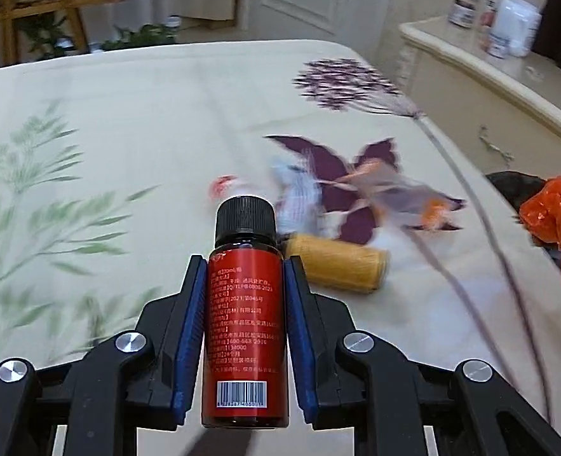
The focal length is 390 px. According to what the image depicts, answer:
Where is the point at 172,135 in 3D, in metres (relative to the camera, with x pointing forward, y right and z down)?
(0.283, -0.082, -0.069)

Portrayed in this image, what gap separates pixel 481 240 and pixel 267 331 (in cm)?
19.8

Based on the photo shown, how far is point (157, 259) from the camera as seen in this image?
0.680 ft

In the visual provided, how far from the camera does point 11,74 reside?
32.0cm

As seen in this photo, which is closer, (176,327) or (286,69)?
(176,327)

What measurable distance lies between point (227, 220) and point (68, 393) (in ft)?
0.235

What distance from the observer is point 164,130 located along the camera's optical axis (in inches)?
11.24

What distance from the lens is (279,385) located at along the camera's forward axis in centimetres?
9.9

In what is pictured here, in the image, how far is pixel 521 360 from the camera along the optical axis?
18.5 cm

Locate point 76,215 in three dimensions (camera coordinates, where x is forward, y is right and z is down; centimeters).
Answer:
(21.7, -12.4, -0.4)

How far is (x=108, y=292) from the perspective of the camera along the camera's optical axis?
0.189 metres

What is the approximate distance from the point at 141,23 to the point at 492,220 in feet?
6.440

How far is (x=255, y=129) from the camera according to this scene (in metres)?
0.300

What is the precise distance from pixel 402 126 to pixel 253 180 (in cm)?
15.3

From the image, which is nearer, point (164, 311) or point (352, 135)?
point (164, 311)

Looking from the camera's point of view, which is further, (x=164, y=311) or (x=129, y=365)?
(x=164, y=311)

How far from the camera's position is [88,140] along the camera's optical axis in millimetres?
267
